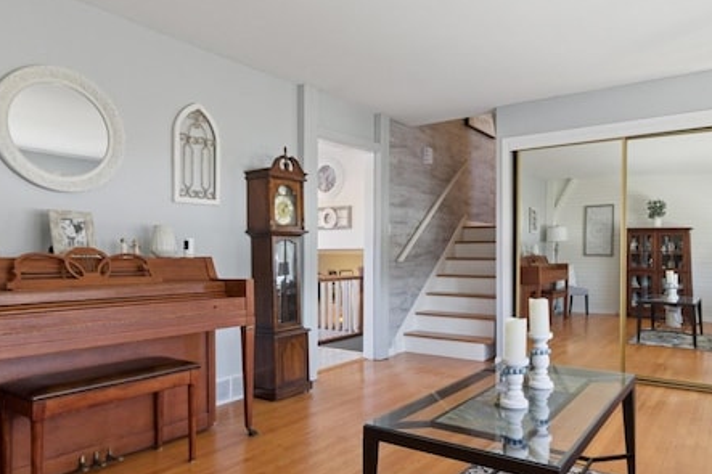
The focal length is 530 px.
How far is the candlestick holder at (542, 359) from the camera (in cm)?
222.1
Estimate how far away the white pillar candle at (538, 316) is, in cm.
213.7
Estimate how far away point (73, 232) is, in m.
2.82
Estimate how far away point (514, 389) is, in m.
1.96
